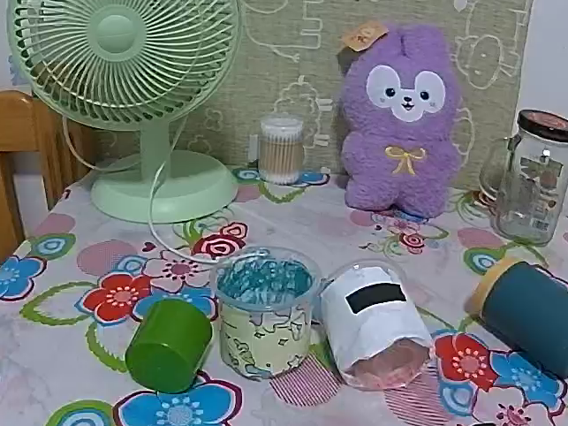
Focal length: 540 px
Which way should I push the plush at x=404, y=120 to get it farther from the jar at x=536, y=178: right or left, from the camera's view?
Left

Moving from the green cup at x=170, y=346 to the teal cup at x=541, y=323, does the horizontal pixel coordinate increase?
Yes

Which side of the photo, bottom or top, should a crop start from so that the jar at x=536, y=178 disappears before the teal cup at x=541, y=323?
Top

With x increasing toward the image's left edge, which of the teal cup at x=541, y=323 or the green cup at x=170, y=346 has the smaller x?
The teal cup

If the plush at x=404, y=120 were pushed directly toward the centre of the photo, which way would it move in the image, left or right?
Left

